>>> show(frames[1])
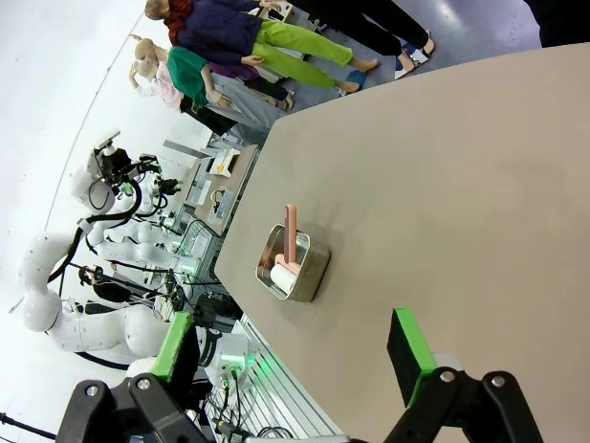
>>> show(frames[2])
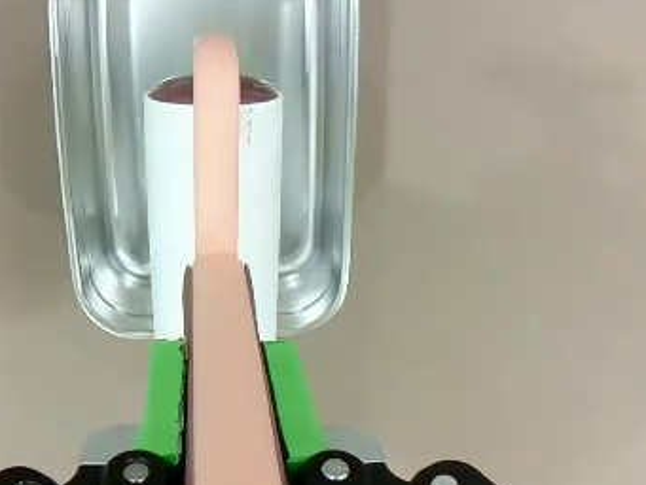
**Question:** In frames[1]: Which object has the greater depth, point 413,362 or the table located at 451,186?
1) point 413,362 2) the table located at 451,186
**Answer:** 2)

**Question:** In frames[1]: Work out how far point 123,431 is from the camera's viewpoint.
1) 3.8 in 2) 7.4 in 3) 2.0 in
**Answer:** 1)

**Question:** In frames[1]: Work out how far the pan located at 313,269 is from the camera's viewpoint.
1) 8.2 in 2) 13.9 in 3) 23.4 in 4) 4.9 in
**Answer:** 3)

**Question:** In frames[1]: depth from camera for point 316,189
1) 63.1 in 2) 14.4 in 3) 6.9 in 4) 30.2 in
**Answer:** 4)

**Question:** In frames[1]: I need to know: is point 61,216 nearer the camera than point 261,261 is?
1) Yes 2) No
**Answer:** 2)

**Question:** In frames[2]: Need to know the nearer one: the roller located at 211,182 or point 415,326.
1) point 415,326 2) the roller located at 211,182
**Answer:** 2)

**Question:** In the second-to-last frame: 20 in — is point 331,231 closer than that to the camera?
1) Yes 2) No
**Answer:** 2)

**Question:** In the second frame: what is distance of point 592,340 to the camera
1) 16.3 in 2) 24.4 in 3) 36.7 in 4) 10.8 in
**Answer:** 1)

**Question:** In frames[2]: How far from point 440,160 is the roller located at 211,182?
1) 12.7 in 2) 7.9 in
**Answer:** 2)

